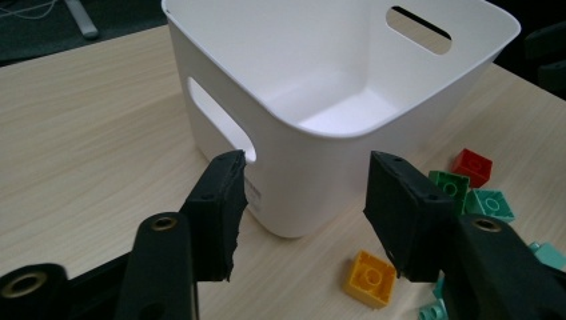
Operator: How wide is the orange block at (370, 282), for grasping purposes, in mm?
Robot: 35 millimetres.
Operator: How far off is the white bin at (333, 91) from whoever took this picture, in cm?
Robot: 38.7 centimetres.
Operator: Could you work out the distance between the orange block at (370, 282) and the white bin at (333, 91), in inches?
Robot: 9.7 inches.
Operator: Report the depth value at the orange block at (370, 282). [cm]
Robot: 23.3 centimetres.
